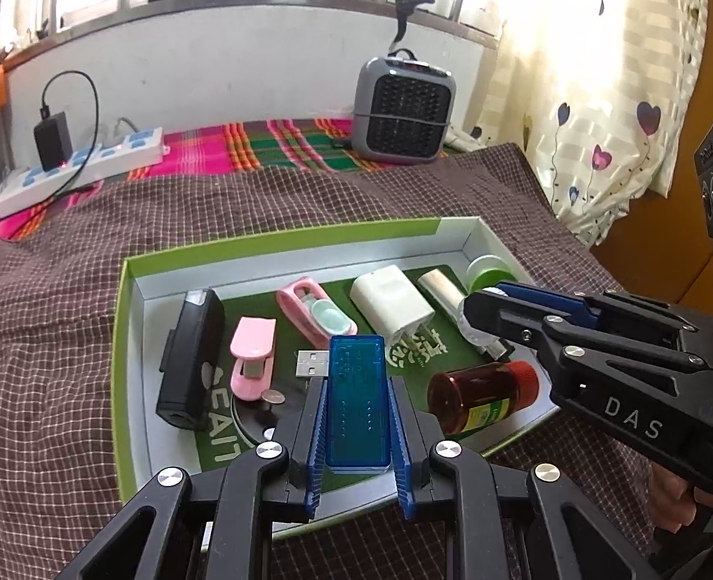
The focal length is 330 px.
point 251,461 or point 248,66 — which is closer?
point 251,461

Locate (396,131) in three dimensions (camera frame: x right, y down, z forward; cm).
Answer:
(4.6, -18.3, 34.6)

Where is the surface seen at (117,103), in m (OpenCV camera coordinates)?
(-0.376, -0.300, 0.351)

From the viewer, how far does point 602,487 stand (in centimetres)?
13.3

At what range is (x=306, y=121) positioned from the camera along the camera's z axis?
45.6 centimetres

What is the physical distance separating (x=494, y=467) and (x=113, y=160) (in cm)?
42.7

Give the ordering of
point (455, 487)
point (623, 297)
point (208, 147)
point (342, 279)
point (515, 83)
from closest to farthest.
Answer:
point (455, 487), point (623, 297), point (342, 279), point (208, 147), point (515, 83)

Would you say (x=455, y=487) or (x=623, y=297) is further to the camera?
(x=623, y=297)

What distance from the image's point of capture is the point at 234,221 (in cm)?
23.2

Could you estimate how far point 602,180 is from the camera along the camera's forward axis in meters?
0.445

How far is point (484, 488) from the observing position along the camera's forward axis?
6.0cm

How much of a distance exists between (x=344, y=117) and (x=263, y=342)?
48.6 cm

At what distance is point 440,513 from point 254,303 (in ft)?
0.495

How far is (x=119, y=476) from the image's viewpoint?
78 millimetres

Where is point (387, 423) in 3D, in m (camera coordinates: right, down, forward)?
(0.011, 0.046, 0.107)

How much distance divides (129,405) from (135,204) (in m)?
0.189

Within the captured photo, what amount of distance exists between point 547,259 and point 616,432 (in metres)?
0.263

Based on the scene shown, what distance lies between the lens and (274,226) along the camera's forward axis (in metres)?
0.236

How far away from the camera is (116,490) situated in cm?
9.6

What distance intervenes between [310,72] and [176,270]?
1.419 feet

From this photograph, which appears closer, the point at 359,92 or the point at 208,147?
the point at 359,92

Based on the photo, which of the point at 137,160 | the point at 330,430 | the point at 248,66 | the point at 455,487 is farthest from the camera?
the point at 248,66

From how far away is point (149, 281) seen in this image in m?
0.161
